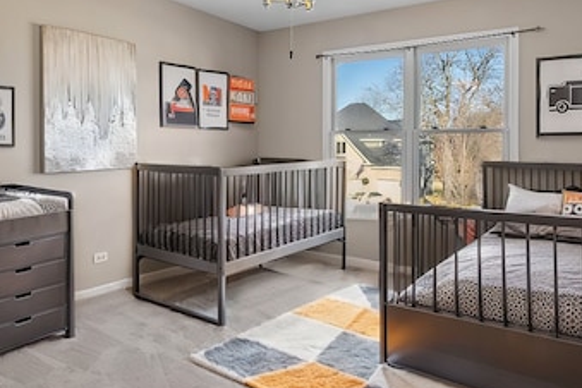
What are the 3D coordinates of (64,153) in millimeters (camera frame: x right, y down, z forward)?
(-1602, -298, 3343)

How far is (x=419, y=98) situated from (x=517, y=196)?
4.13 ft

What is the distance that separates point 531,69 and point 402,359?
8.27ft

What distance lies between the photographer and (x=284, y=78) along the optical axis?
16.2ft

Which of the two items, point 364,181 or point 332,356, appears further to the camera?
point 364,181

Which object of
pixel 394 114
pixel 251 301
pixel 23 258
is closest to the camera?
pixel 23 258

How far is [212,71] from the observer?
451 centimetres

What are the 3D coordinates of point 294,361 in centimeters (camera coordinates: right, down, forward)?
(2, 88, 266)

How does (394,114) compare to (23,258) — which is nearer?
(23,258)

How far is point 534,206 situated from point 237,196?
2225 millimetres

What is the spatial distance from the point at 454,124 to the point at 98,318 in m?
3.15

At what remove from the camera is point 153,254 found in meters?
3.69

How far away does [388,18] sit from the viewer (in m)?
4.25

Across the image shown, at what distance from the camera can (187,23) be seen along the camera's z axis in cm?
420

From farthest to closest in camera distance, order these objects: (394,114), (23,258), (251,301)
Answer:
(394,114), (251,301), (23,258)

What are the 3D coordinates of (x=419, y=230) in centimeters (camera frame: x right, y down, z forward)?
(102, 27, 383)

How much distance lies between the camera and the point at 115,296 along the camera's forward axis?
12.1ft

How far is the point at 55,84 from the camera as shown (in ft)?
10.6

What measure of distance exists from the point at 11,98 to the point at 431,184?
11.0 feet

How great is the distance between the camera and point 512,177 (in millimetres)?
3821

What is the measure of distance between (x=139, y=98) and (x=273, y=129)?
5.32ft

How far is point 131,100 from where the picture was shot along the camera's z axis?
12.3ft

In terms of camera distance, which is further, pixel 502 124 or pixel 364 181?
pixel 364 181
